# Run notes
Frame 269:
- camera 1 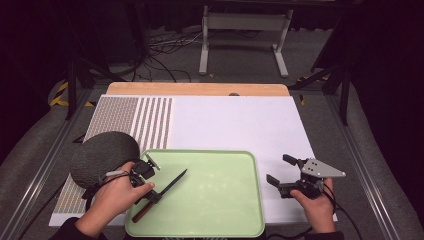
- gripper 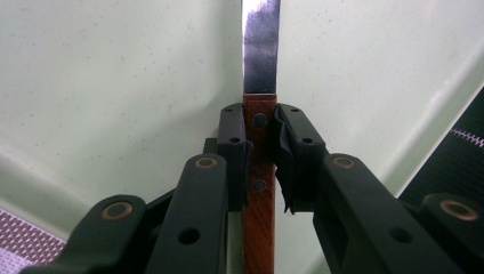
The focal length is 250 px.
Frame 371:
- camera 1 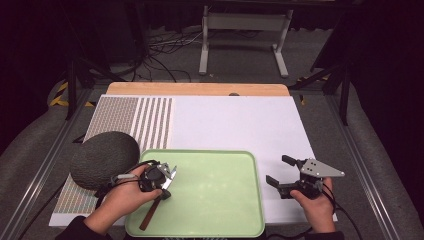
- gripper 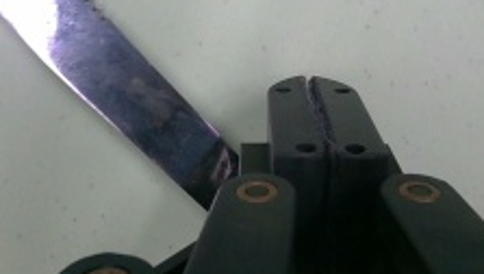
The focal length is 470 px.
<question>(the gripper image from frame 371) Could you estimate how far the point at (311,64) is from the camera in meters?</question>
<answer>0.105 meters.</answer>
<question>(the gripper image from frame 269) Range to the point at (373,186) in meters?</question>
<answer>0.065 meters.</answer>
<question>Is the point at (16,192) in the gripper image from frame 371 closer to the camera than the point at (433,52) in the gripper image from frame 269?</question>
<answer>Yep.</answer>
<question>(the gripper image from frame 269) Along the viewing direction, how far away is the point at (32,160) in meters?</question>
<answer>0.084 meters.</answer>
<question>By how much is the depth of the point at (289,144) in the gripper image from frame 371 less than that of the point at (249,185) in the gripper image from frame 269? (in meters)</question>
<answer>0.023 meters.</answer>
